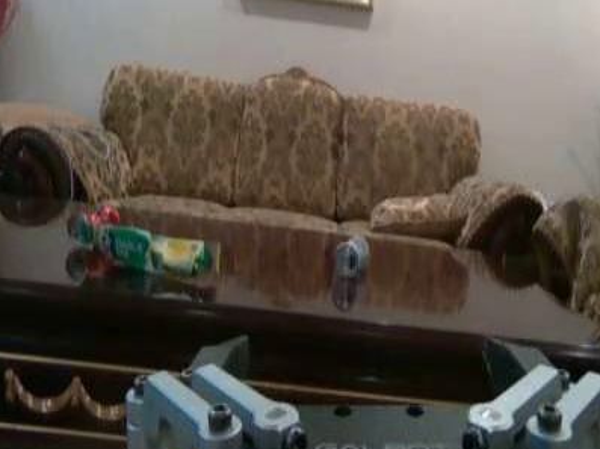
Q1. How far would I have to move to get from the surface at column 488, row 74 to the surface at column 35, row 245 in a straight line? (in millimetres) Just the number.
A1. 2505

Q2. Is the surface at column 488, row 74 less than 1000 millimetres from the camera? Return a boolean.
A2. False

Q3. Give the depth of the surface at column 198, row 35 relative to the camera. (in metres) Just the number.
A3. 2.89

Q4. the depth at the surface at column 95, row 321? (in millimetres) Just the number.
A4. 849

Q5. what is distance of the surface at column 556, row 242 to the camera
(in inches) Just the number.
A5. 68

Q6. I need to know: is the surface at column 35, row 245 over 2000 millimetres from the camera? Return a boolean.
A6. False

